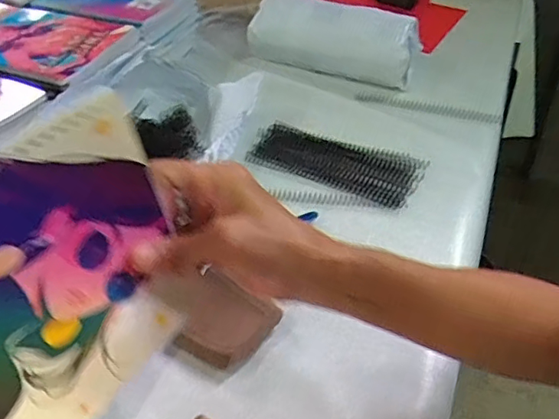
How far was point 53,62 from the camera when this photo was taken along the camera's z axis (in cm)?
66.8

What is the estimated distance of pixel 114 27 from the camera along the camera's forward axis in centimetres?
73.7

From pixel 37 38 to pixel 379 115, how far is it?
1.578 feet

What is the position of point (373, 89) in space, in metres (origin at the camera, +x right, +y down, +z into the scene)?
(0.149, -0.191, 0.835)

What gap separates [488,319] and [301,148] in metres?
0.397

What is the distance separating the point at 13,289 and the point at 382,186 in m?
0.461

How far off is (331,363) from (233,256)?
21.2cm

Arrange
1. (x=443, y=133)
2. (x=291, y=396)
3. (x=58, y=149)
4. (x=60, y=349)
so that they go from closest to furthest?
(x=58, y=149), (x=60, y=349), (x=291, y=396), (x=443, y=133)

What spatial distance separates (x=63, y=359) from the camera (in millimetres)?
277

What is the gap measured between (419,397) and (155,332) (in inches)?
9.63

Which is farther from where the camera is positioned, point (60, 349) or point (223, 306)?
point (223, 306)

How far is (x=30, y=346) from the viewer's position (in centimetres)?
26.6

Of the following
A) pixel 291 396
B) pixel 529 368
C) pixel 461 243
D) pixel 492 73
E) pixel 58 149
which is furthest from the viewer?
pixel 492 73

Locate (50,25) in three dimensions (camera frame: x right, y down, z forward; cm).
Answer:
(-32.3, -26.0, 75.8)

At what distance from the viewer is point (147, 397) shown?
0.454 meters

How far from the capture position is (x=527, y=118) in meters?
1.363

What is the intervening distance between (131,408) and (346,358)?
186 millimetres

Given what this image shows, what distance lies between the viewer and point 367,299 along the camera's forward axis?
338 millimetres

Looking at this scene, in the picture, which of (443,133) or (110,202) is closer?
(110,202)

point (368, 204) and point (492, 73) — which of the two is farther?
point (492, 73)

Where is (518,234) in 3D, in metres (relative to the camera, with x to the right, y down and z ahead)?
(0.750, 0.078, 1.643)

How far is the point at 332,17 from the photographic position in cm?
79.0

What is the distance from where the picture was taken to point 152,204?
0.299m
